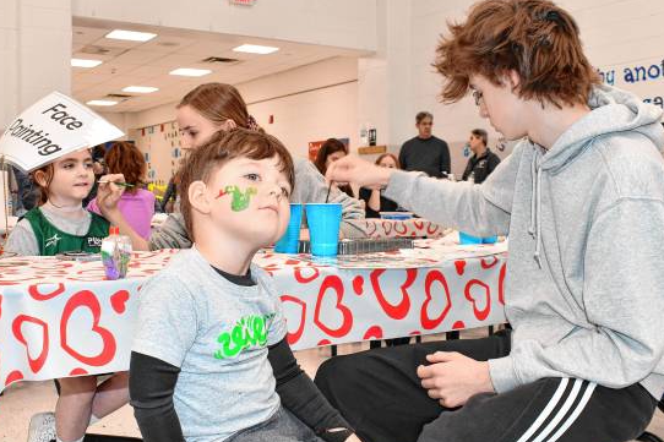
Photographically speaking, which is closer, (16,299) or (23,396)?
(16,299)

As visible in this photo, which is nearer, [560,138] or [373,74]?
[560,138]

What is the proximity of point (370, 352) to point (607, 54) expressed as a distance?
6306mm

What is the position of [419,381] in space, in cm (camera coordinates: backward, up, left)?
(-143, -32, -17)

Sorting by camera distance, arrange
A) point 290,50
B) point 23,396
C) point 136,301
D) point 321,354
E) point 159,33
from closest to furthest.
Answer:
1. point 136,301
2. point 23,396
3. point 321,354
4. point 159,33
5. point 290,50

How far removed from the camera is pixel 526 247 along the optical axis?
4.62ft

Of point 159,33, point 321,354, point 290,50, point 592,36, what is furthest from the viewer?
point 290,50

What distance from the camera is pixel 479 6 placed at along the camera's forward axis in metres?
1.38

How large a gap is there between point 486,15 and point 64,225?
143 cm

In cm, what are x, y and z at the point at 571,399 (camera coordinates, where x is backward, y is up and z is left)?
(-116, -29, -38)

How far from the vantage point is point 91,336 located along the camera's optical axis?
1371 mm

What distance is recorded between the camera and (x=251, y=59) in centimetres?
1090

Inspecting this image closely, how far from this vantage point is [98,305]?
1375 millimetres

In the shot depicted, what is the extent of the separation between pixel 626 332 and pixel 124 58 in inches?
426

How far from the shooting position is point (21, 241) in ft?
6.84

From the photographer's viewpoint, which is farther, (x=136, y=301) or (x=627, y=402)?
(x=136, y=301)

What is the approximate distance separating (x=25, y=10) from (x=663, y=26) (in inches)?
235

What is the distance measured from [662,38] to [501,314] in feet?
18.0

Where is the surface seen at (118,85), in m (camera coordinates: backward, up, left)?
(-13.58, 2.51, 3.95)

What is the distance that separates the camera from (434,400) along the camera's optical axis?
56.1 inches

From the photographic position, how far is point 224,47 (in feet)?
32.9

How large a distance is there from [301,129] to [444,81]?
10.3 meters

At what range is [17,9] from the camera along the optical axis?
7190 millimetres
